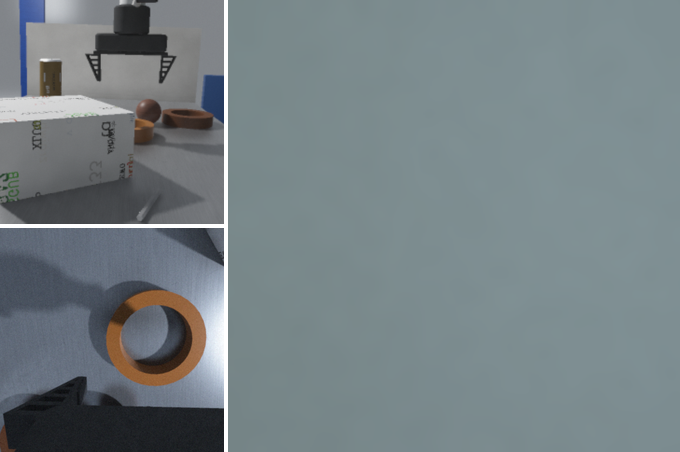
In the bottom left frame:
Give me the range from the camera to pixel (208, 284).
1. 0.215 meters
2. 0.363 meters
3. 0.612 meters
1

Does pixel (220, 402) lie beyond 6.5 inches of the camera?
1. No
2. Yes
2

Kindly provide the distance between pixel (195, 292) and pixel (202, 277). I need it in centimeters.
1.6 centimeters

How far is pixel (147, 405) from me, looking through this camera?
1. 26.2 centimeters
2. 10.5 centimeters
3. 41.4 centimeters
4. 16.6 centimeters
1

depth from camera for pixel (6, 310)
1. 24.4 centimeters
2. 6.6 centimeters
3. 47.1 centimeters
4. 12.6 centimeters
1

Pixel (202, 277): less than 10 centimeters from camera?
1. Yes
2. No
2

